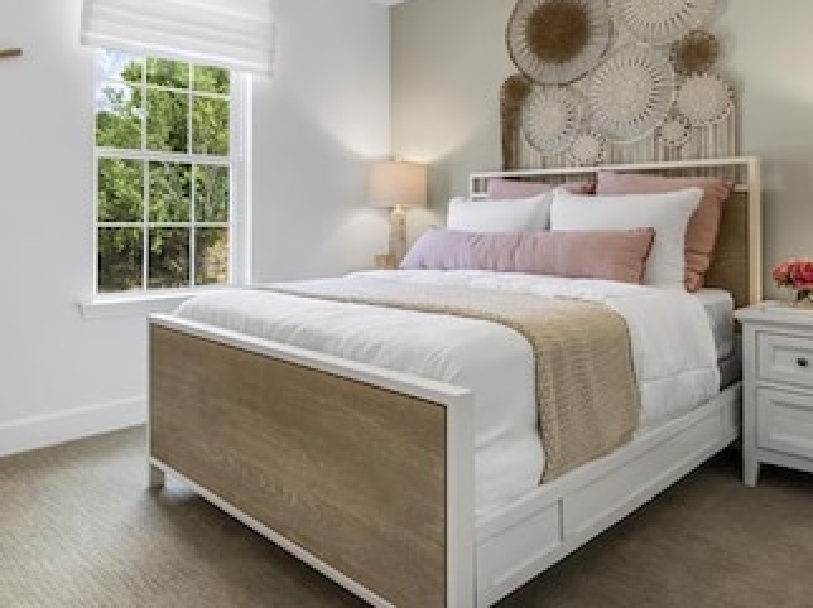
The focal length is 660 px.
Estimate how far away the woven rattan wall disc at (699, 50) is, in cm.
317.0
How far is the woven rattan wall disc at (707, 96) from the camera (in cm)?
315.4
